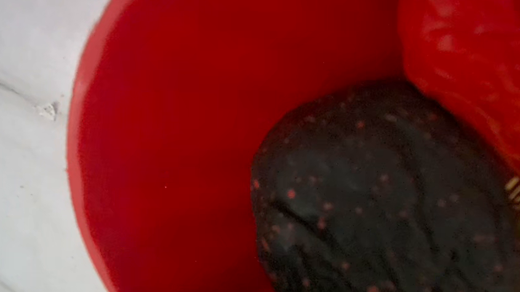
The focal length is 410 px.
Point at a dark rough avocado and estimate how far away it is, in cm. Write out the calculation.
Position in the image: (387, 224)
Edges: (273, 284), (517, 241)
Apparent size = √((517 − 273)² + (284 − 241)²) = 248 px
True size ≈ 4.5 cm
Depth = focal length × true size / apparent size = 410 × 4.5 / 248 = 7.4 cm
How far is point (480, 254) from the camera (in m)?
0.07
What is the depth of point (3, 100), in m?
0.14
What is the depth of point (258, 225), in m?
0.09
